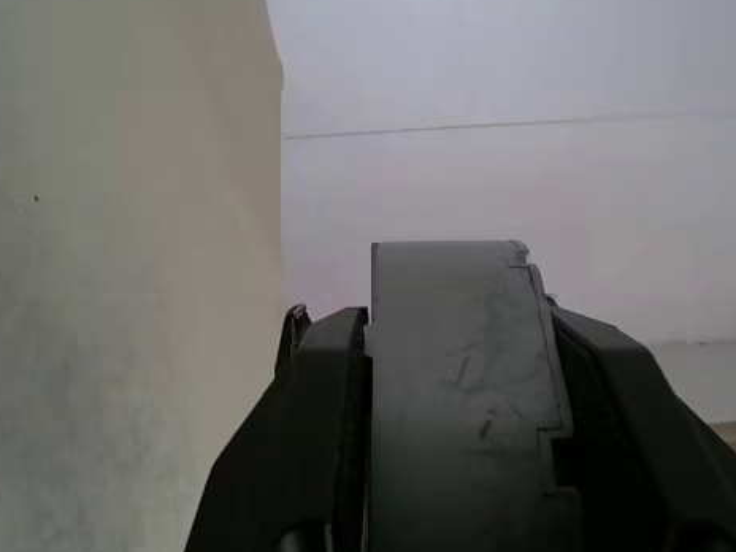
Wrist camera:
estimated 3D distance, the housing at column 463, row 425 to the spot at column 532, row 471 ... 0.009 metres
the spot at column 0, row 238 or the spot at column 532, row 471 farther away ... the spot at column 0, row 238
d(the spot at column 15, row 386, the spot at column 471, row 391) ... 0.167 metres
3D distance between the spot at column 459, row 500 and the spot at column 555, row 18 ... 0.902 metres
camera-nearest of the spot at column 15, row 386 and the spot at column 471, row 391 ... the spot at column 471, row 391
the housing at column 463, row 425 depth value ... 0.075 metres
